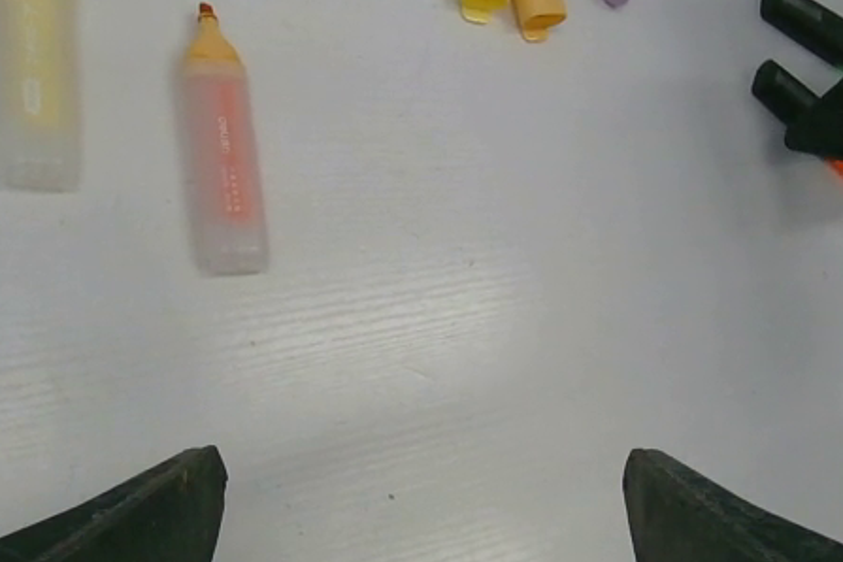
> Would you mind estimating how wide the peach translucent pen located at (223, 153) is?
Best guess: 2.3 cm.
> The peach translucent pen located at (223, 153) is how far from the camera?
Looks like 27.0 cm.
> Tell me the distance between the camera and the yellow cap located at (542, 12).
About 34.2 cm.
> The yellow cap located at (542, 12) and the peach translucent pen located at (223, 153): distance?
Somewhere around 17.0 cm.
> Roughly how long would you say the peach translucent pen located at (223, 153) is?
10.2 cm or so.
